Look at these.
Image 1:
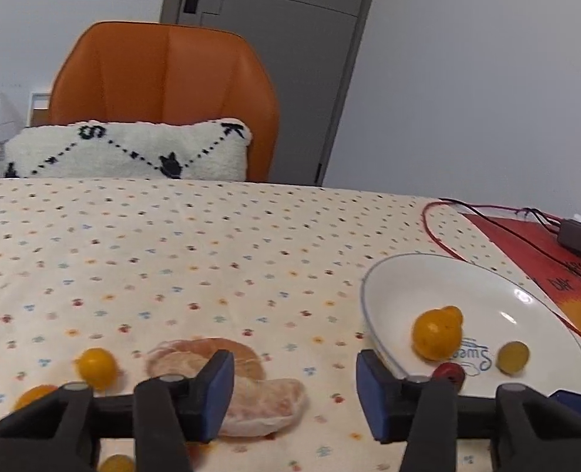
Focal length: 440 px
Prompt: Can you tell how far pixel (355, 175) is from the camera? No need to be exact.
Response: 1.89 meters.

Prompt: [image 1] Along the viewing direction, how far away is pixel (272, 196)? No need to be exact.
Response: Close to 0.53 meters.

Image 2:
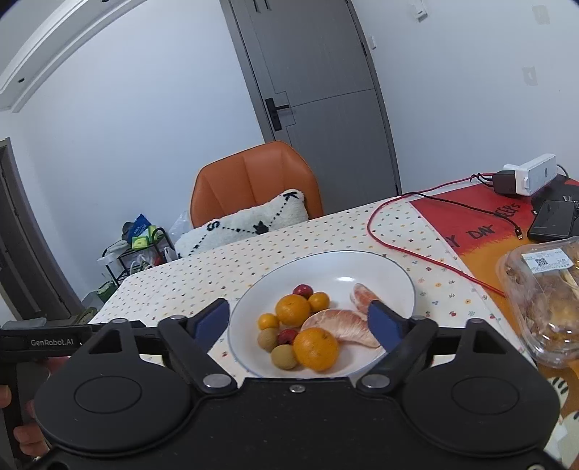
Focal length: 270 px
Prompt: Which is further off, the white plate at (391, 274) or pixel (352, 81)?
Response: Pixel (352, 81) is further.

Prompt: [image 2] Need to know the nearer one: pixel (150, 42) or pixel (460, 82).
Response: pixel (460, 82)

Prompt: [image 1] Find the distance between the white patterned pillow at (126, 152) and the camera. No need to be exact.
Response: Its depth is about 0.73 meters.

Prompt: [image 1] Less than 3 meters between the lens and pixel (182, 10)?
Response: Yep

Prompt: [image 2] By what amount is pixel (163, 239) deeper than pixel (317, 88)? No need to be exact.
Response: Approximately 0.34 meters.

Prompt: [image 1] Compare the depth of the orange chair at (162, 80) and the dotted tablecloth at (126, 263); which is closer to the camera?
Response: Looks like the dotted tablecloth.

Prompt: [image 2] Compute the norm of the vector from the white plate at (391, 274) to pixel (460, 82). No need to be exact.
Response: They're about 0.96 meters apart.

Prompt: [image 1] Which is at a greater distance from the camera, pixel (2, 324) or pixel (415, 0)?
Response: Pixel (415, 0) is further.

